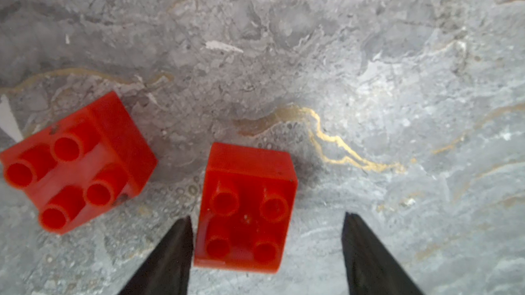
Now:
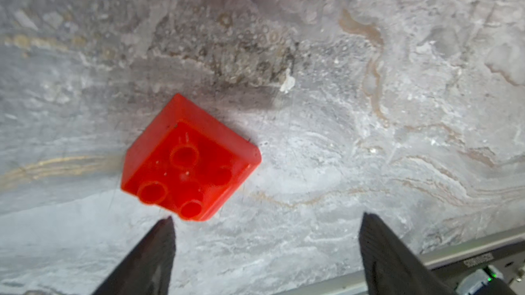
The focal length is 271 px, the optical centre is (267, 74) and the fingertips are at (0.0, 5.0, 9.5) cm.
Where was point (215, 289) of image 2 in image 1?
out of view
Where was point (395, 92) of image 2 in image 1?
[378, 133]
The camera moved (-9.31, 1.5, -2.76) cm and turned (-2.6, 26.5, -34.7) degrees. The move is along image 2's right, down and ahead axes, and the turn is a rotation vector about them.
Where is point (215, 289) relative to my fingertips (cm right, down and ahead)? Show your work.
Match in image 1: out of view, so can't triangulate
Depth ≈ 15.7 cm
Right of the camera ≈ -3.0 cm
Down from the camera ≈ 11.7 cm
Offset = (right, down, depth) - fingertips = (-3.0, 11.7, 15.7) - (0.0, 5.0, 9.5) = (-3.0, 6.7, 6.2) cm
Is that point where the fingertips would close? no
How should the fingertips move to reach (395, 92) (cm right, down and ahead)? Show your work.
Match in image 1: (378, 133)
Lens distortion: small
With the camera's turn undone = (378, 133) rotated by (2.6, -26.5, 34.7) degrees = (208, 132)
Shift in x = 208 - 395 = -187 px
Pixels from centre = 208 - 267 = -59 px
Depth = (focal length · move right - pixels from centre · move ahead) / shift = (271 · (-9.31) - (-59) · (-2.76)) / (-187) = (-2523.01 - 162.84) / (-187) = -2685.85 / (-187) = 14.4 cm
Right of the camera = (x - centre x) · depth / focal length = (395 - 267) · 14.4 / 271 = 6.8 cm
Down from the camera = (y - centre y) · depth / focal length = (92 - 74) · 14.4 / 271 = 1.0 cm
Offset = (right, down, depth) - fingertips = (6.8, 1.0, 14.4) - (0.0, 5.0, 9.5) = (6.8, -4.0, 4.9) cm
Is that point where the fingertips would close? no
